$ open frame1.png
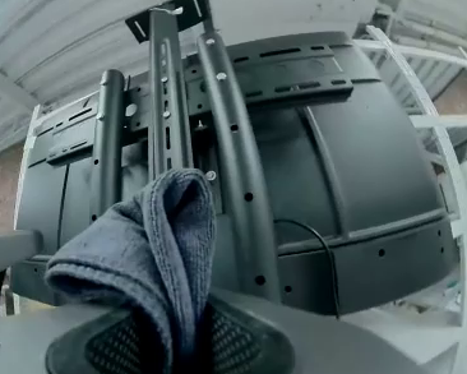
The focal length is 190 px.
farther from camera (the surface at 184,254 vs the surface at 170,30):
the surface at 170,30
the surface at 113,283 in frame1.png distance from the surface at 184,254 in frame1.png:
3 centimetres
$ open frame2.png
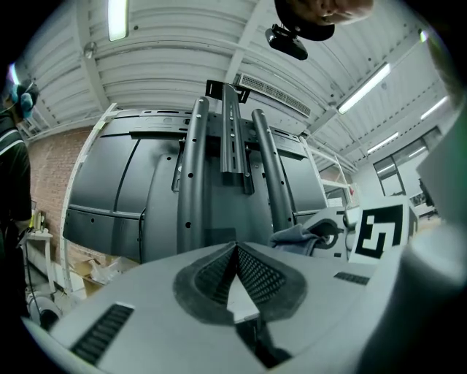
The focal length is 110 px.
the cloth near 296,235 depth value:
15 centimetres
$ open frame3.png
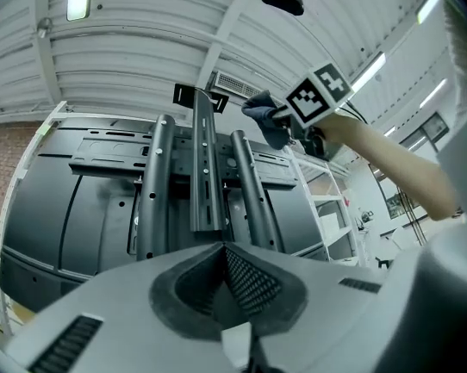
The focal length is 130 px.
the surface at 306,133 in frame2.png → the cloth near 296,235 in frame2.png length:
233 centimetres
